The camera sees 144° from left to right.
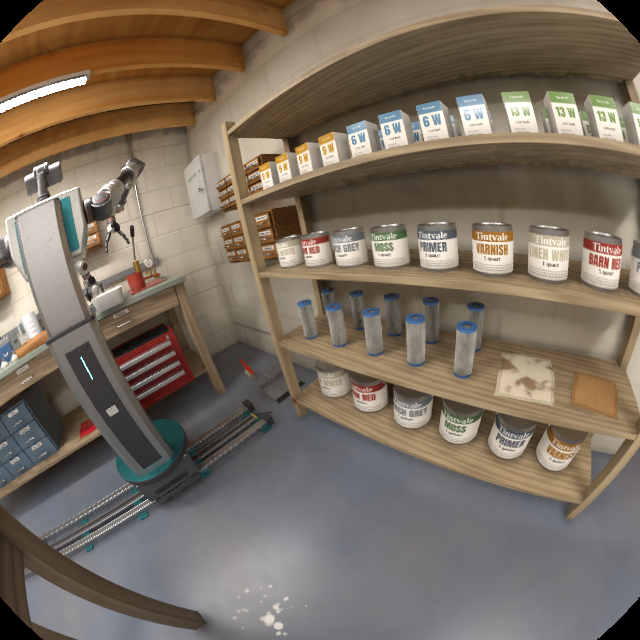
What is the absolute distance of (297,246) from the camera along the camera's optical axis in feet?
3.19

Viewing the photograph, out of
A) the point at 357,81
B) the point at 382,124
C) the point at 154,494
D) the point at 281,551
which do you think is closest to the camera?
the point at 382,124

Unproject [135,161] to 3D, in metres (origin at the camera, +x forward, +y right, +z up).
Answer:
(0.883, -0.943, 0.810)

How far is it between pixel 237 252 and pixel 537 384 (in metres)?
1.62

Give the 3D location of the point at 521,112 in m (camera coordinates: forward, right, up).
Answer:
(0.283, 0.421, 0.434)

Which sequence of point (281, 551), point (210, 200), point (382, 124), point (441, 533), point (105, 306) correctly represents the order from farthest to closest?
point (210, 200) → point (105, 306) → point (281, 551) → point (441, 533) → point (382, 124)

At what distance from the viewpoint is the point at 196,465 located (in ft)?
3.28

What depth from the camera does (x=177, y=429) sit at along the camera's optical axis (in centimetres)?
105.6

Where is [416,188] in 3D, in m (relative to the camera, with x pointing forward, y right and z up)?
(0.821, 0.361, 0.492)

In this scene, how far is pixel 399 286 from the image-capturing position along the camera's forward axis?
1.06 meters

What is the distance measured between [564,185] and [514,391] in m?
0.67

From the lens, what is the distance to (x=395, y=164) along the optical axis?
599 millimetres

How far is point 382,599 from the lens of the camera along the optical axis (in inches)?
17.45

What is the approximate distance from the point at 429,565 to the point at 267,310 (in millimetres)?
1220

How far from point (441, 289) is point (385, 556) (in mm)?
1038

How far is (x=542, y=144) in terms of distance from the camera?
0.27 m

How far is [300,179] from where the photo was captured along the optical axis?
0.69 meters

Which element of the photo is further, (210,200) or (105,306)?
(210,200)

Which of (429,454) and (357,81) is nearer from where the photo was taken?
(357,81)

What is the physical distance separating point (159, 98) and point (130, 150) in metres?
0.64

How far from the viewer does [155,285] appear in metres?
1.35

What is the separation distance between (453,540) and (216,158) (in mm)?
2537

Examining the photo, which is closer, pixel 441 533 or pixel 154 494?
pixel 441 533
